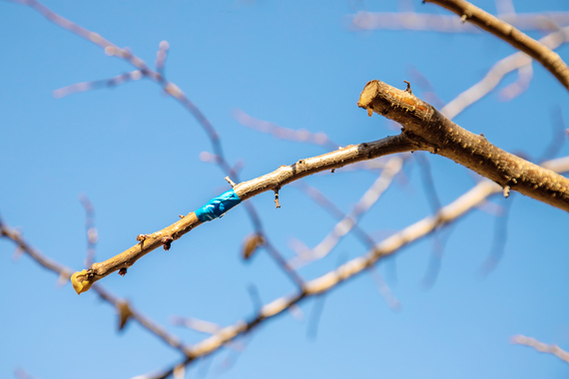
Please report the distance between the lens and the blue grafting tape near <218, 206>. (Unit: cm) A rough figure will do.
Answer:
35 centimetres.
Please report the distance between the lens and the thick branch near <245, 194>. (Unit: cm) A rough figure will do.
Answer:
36 centimetres.
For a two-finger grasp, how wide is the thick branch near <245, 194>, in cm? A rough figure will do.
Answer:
1 centimetre.
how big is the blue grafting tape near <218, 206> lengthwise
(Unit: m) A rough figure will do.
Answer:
0.03 metres.
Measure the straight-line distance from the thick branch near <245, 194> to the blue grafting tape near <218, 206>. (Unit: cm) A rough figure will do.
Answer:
2 centimetres.
